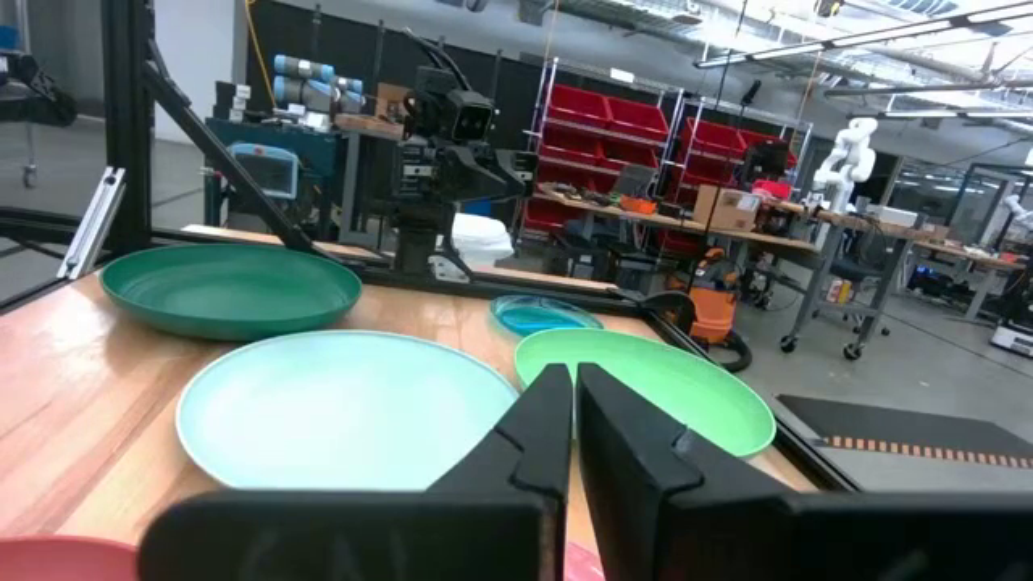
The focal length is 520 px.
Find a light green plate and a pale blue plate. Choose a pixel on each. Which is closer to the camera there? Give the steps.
Light green plate: pixel (690, 388), depth ≈ 56.4 cm
Pale blue plate: pixel (325, 410), depth ≈ 41.1 cm
Depths: 41.1 < 56.4
Closer: pale blue plate
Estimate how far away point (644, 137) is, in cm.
428.3
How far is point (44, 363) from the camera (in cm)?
40.6
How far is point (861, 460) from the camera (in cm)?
252.4
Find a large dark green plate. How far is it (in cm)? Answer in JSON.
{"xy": [213, 291], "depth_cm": 60.0}
